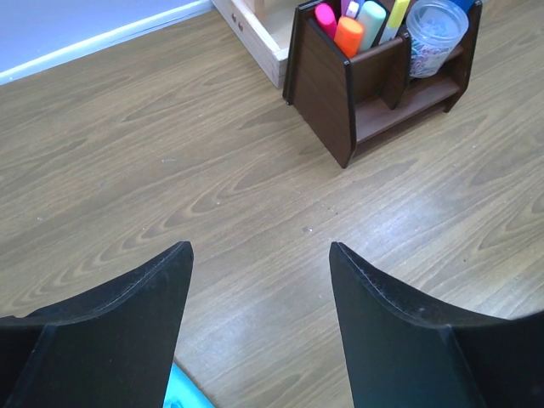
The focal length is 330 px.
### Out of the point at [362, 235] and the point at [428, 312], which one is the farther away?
The point at [362, 235] sits farther back.

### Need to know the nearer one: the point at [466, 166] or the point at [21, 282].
That would be the point at [21, 282].

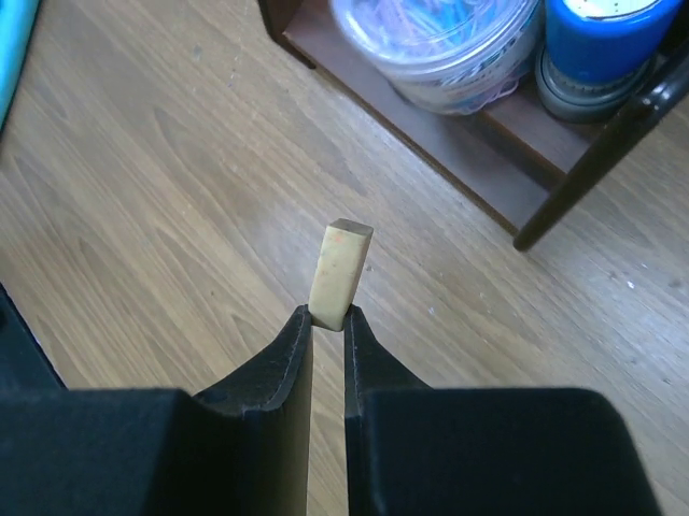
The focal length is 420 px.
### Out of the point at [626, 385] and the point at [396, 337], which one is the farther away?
The point at [396, 337] sits farther back.

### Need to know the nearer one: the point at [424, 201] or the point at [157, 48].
That would be the point at [424, 201].

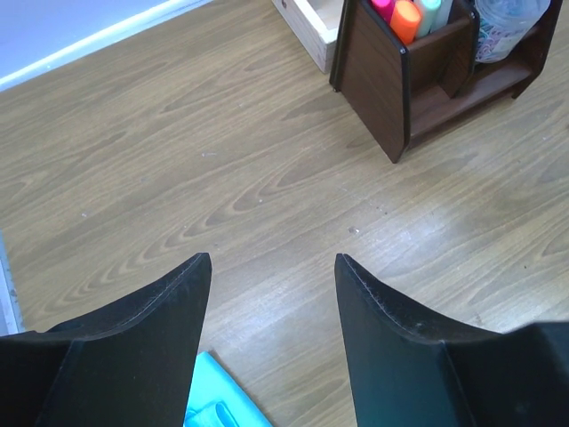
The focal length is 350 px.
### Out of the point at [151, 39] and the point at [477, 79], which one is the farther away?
The point at [151, 39] sits farther back.

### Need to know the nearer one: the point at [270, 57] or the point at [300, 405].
That would be the point at [300, 405].

